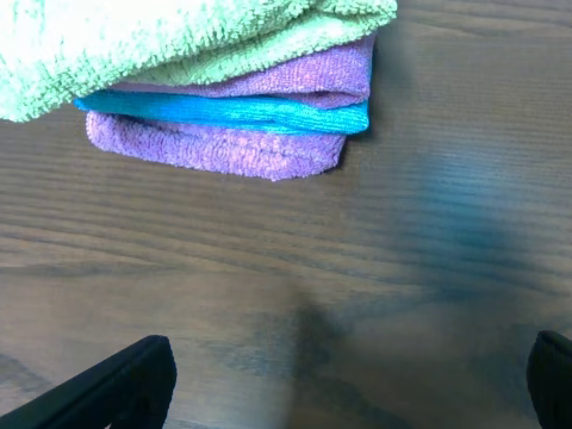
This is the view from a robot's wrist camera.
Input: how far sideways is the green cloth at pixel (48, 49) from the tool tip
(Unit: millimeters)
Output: left by 104 millimetres
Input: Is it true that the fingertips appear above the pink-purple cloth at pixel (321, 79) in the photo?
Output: no
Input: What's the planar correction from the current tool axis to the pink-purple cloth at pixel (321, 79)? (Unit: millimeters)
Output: left by 9 millimetres; up by 51 millimetres
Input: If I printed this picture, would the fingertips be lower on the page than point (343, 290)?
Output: yes
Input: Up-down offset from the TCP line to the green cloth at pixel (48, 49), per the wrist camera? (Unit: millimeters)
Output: up by 65 millimetres
